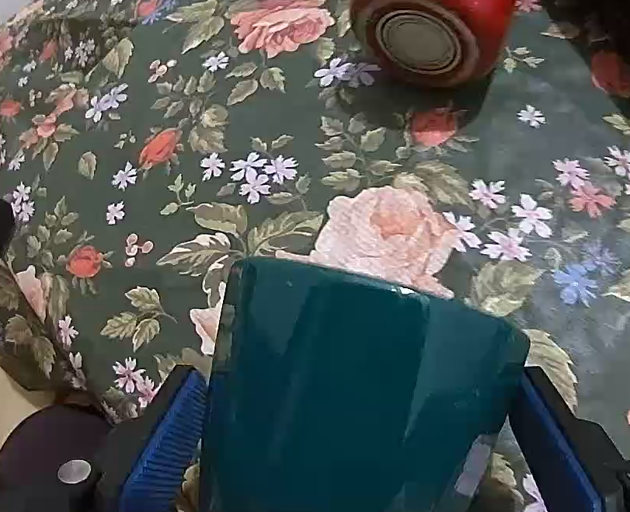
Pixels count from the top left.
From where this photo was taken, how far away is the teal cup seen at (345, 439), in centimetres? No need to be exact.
Approx. 9 cm.
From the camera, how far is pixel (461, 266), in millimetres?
Approx. 155 mm.
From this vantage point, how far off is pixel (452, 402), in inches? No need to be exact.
Approx. 4 in.
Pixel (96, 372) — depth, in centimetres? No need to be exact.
Approx. 18 cm.
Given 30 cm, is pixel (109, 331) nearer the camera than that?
Yes.
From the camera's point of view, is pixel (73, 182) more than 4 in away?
Yes.
